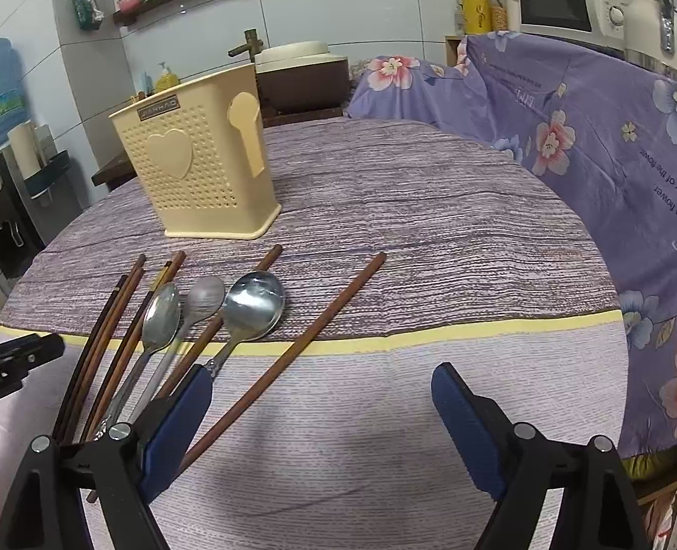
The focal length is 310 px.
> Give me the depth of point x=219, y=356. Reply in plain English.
The camera is separated from point x=219, y=356 by 18.7 cm.
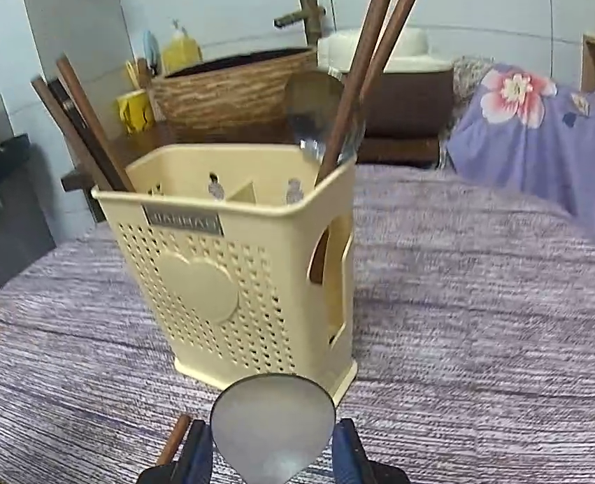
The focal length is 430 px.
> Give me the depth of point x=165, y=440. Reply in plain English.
The camera is separated from point x=165, y=440 by 25.6 cm.
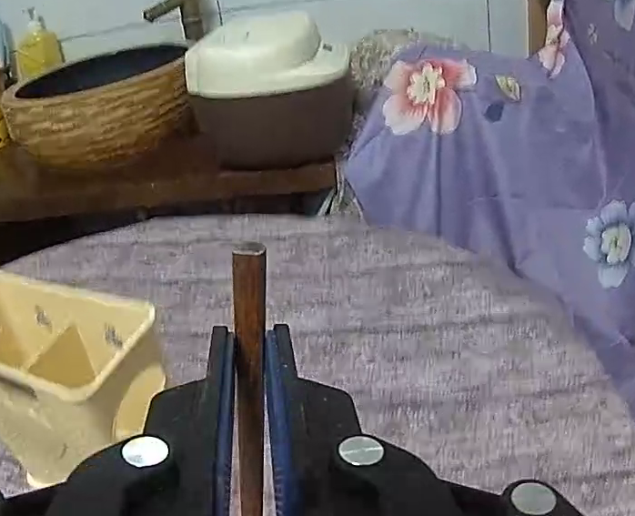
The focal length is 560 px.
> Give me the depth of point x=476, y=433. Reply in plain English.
The camera is separated from point x=476, y=433 by 37.8 cm.
